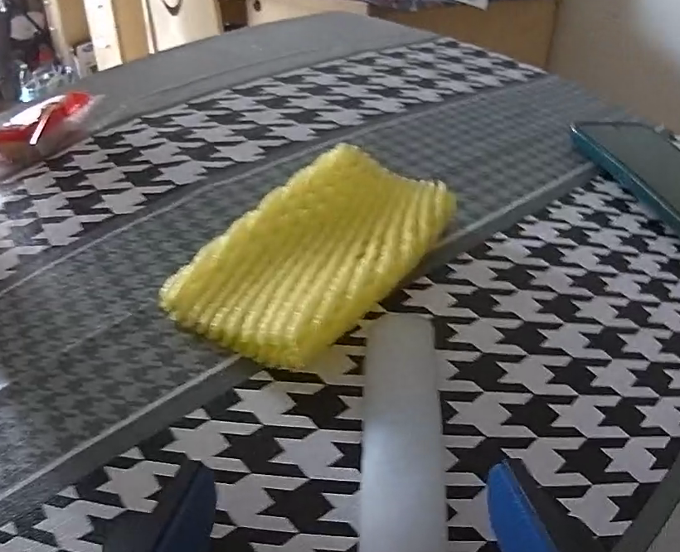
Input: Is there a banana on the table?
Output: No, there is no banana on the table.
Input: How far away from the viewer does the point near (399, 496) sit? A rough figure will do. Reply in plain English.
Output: The camera is 11 cm from the point near (399, 496).
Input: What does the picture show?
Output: A yellow foam net sleeve lies on a table with a black-and-white houndstooth covering, with a phone-like device at the right and a red-and-clear package at the left.
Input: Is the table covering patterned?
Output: Yes, the table covering is patterned.
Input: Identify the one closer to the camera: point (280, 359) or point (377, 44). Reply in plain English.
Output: Point (280, 359) sits closer.
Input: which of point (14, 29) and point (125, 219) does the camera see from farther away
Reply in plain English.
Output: Point (14, 29) sits farther back.
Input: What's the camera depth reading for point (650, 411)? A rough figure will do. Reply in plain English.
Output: 14 cm from the camera.
